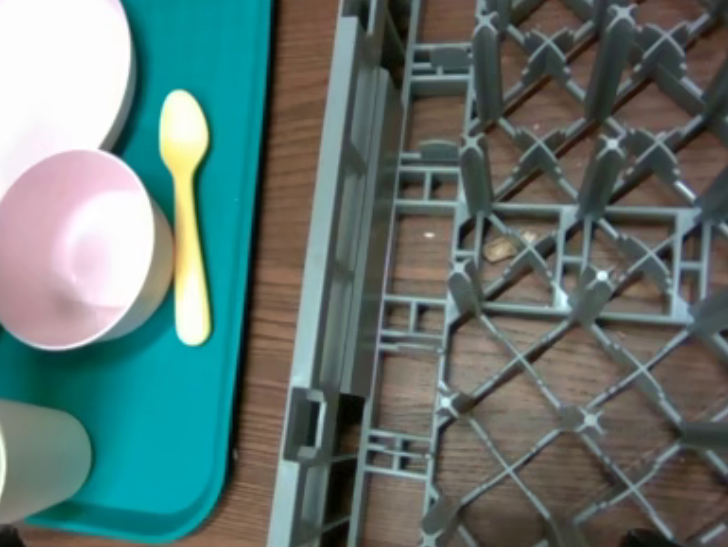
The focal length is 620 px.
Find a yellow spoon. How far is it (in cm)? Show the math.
Pixel: (184, 207)
Opposite edges: (183, 89), (186, 345)
Size in pixels = √((186 − 183)² + (345 − 89)²) = 256 px
True size ≈ 15.8 cm
Distance from the camera = focal length × true size ÷ size in pixels = 620 × 15.8 ÷ 256 = 38.3 cm
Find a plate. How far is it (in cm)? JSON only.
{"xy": [21, 93], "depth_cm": 43.5}
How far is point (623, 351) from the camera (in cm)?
28.9
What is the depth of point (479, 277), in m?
0.306
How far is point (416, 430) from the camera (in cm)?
32.4
